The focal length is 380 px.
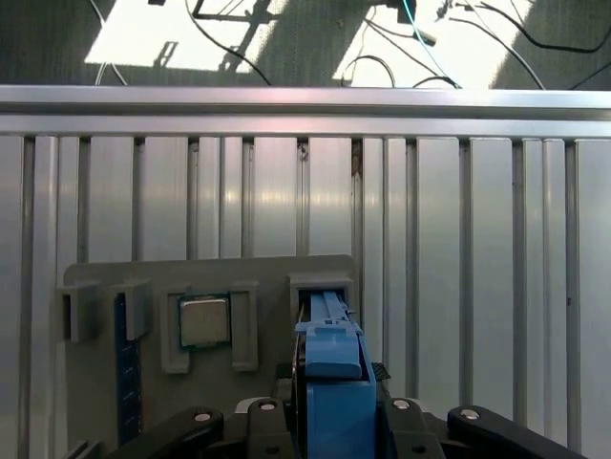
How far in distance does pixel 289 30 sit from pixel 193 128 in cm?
100.3

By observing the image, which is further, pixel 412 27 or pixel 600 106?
pixel 412 27

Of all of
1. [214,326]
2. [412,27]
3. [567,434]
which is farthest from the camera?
[412,27]

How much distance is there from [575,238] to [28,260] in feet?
1.331

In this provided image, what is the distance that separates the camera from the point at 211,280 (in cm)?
26.4

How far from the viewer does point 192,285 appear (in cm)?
26.2

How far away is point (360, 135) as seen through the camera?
28.0cm

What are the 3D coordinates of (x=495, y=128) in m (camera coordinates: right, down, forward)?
(0.143, -0.078, 0.279)

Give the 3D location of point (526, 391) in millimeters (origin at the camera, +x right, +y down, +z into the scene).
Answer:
(165, 116, 276)

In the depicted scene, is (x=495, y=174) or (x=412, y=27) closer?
(x=495, y=174)

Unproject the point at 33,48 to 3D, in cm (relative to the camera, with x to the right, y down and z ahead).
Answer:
(-80.5, -55.4, 112.0)

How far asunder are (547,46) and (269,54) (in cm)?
85.8

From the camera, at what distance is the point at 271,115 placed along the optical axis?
11.14 inches

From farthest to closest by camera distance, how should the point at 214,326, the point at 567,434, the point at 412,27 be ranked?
the point at 412,27 → the point at 567,434 → the point at 214,326

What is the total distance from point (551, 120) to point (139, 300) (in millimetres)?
324

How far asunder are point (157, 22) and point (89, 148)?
3.460 ft

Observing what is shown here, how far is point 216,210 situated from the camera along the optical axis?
27.6cm

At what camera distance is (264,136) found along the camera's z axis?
0.280 metres

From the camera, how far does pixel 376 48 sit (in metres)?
1.133

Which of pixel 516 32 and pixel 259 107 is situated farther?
pixel 516 32

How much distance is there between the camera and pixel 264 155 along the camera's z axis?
27.8 centimetres

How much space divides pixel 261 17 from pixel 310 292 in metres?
1.125

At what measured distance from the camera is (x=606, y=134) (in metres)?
0.280
